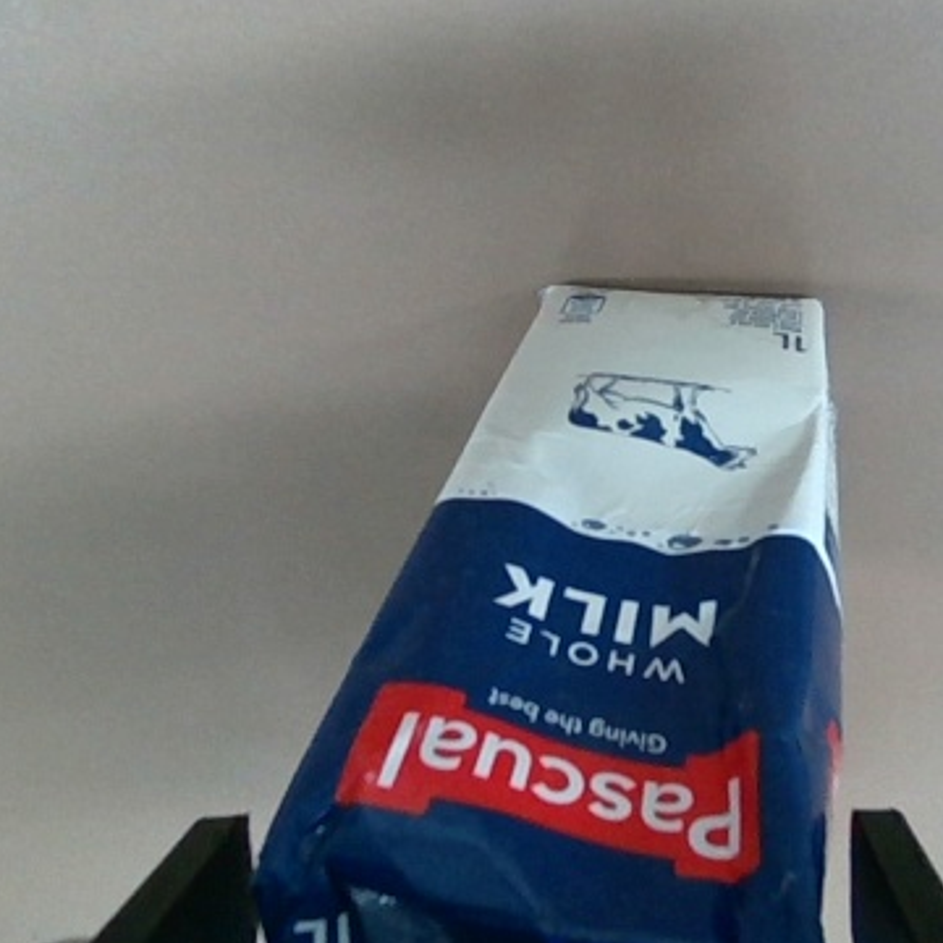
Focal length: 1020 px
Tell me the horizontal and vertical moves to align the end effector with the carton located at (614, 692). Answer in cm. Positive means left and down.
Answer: [-1.0, -2.8]
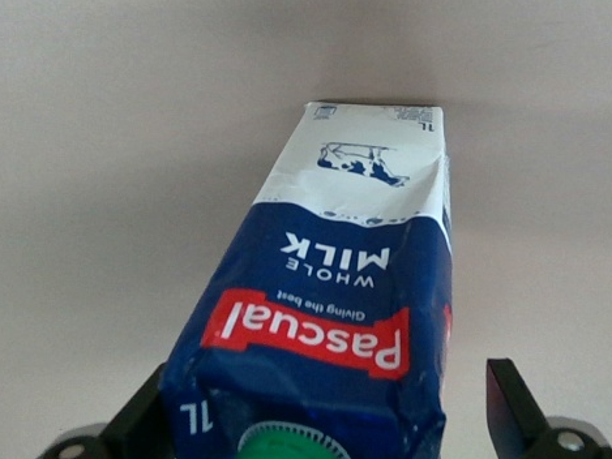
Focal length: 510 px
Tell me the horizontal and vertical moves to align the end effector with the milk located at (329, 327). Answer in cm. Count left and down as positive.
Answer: [0.0, -2.6]
